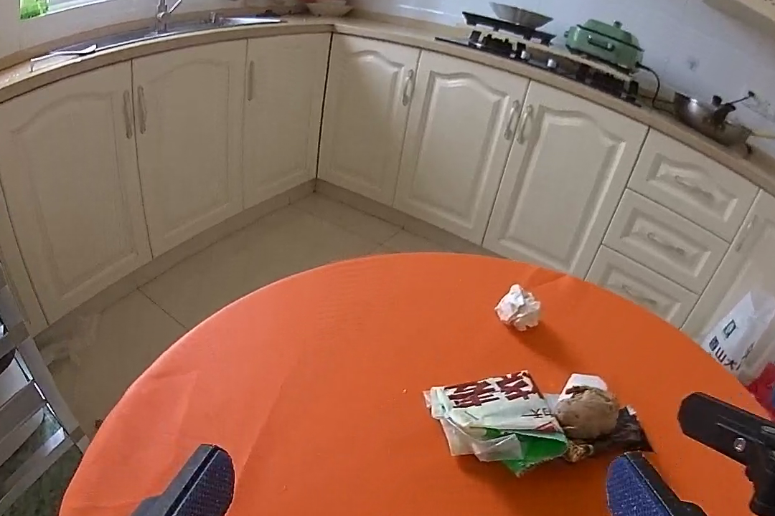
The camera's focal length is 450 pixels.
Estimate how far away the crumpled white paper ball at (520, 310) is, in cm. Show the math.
Actual span ~ 4.2 cm
Opposite edges: (503, 296), (537, 324)
Span in the image = sqrt((537 - 503)**2 + (324 - 296)**2) = 44 px
Depth = focal length * actual span / span in the image = 450 * 4.2 / 44 = 43.0 cm
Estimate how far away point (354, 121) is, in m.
1.720
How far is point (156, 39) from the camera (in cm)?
94.5
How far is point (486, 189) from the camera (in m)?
1.618
